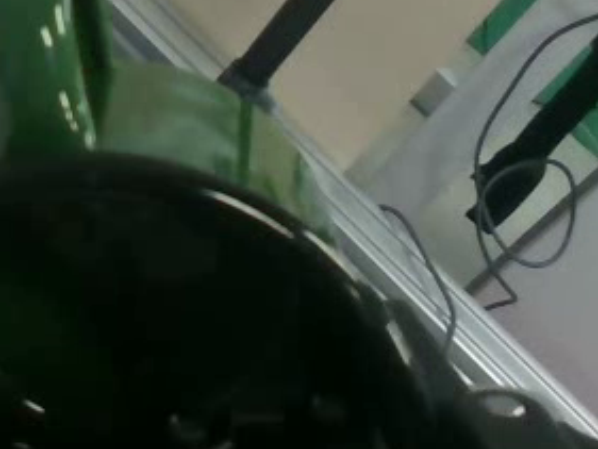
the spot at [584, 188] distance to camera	110 centimetres
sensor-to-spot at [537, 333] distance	112 centimetres
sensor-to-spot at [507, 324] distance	112 centimetres
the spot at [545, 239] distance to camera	109 centimetres
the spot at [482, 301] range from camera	111 centimetres
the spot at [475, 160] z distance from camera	103 centimetres
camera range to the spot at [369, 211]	96 centimetres
